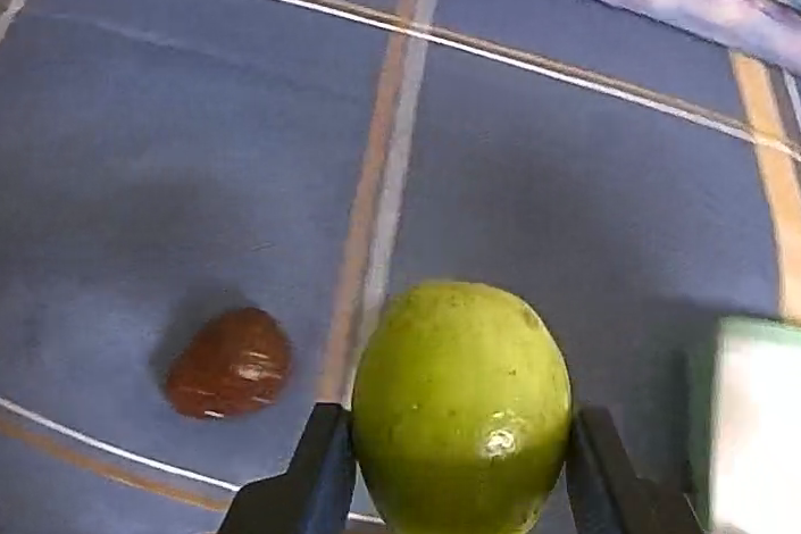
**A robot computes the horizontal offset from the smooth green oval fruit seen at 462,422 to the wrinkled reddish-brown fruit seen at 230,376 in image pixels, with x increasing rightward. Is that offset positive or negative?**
Negative.

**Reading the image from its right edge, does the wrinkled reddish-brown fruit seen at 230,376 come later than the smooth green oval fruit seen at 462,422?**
Yes.

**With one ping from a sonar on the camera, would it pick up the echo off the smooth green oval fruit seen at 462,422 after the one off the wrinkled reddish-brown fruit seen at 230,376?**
No.

